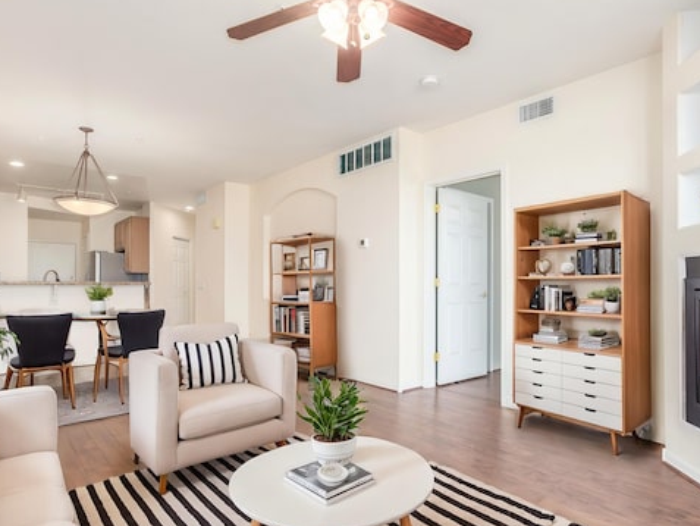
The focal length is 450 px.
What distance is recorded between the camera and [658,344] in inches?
119

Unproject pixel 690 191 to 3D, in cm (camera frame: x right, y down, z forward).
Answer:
(200, -42, 259)

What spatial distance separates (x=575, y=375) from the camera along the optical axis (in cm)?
307

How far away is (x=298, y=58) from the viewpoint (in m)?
3.21

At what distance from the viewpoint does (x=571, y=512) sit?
215 centimetres

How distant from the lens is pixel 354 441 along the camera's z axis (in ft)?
5.91

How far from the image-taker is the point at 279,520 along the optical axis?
1.48 metres

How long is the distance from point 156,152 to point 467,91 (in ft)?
12.2

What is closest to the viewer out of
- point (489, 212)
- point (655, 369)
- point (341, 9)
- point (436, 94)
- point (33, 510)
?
point (33, 510)

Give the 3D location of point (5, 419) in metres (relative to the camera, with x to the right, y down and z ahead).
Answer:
(-1.49, 0.68, 2.00)

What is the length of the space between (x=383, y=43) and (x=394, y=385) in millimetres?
3108

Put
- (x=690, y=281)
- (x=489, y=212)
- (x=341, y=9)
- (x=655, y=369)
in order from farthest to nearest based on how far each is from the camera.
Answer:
1. (x=489, y=212)
2. (x=655, y=369)
3. (x=690, y=281)
4. (x=341, y=9)

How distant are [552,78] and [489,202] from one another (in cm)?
198

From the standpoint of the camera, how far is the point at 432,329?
468cm

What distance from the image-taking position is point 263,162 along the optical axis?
19.5 ft

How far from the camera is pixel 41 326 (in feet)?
12.4

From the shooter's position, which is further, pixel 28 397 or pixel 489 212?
pixel 489 212

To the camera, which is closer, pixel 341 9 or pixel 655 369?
pixel 341 9

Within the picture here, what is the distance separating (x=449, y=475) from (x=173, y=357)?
1.84 metres

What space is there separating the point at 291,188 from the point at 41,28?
362 cm

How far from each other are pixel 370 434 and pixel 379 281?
71.9 inches

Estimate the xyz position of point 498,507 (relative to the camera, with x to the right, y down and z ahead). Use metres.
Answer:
(0.73, 1.20, 2.17)
